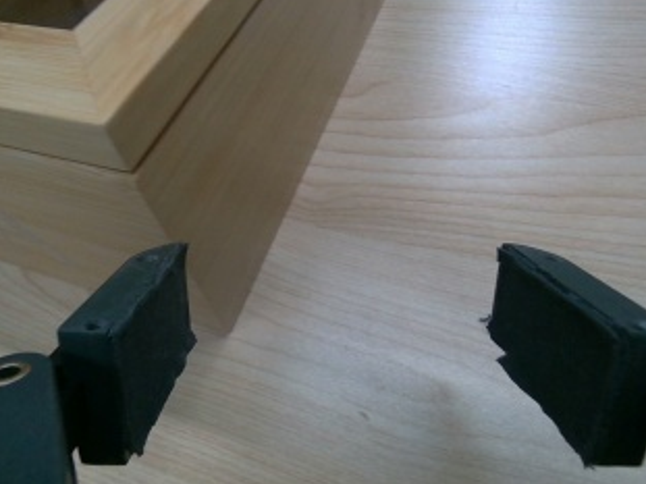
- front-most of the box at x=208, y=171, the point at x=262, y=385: box at x=208, y=171
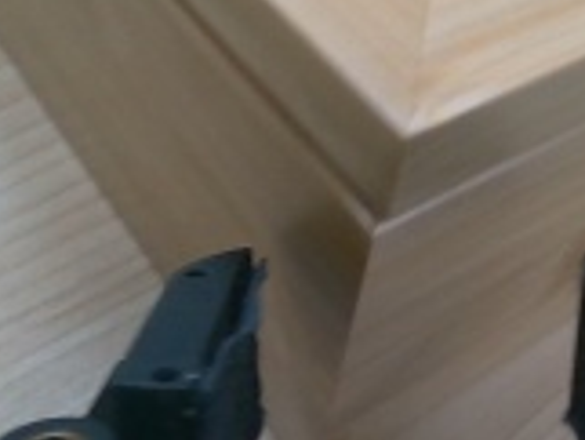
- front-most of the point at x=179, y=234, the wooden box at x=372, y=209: wooden box at x=372, y=209
